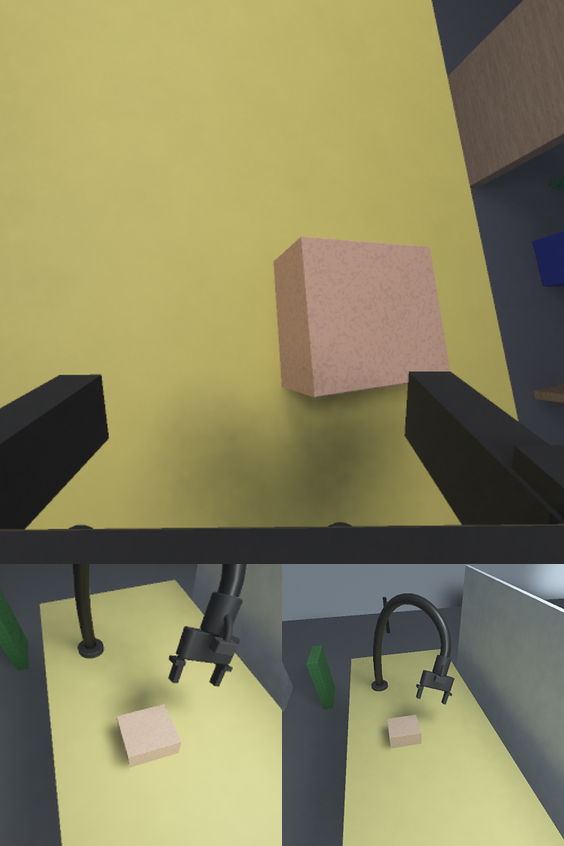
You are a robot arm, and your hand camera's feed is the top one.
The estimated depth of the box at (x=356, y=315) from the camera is 210 mm.
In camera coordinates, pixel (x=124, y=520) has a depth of 185 mm.
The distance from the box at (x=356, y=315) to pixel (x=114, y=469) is 201 mm.
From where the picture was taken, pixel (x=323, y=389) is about 187 mm away.
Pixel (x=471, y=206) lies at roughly 394 mm from the camera.
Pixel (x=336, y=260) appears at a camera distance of 214 mm.
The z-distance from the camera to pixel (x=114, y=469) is 189 mm.
